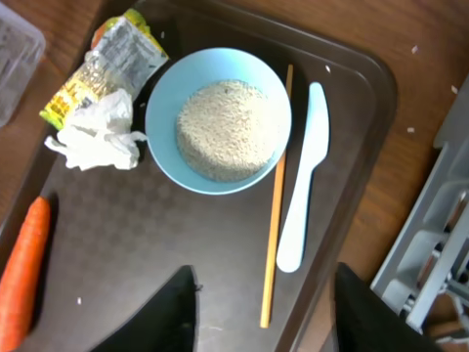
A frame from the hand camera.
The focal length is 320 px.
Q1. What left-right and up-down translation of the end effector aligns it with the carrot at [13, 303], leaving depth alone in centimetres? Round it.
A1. Roughly 23 cm to the left and 15 cm down.

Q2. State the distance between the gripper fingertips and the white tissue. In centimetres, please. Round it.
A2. Approximately 25 cm.

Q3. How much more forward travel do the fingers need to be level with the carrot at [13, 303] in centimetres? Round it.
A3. Around 14 cm to go.

